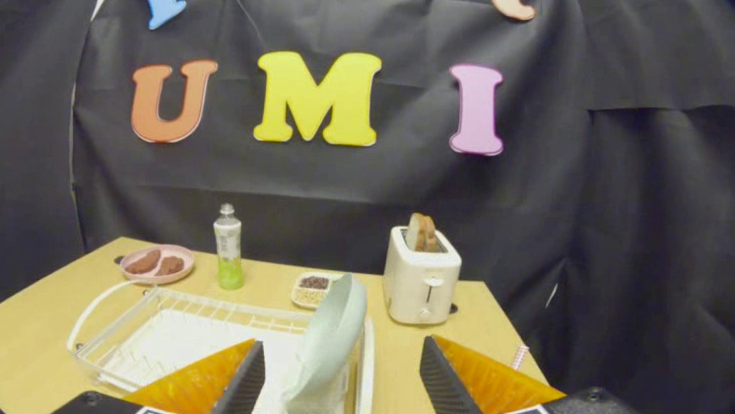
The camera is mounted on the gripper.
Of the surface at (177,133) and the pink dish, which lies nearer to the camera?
the pink dish

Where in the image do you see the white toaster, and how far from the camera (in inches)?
(422,279), 23.5 in

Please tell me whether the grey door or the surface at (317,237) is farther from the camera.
No grey door in view, so I can't say.

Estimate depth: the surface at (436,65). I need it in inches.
around 33.6 in

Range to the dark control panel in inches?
This image doesn't seem to have a dark control panel in it.

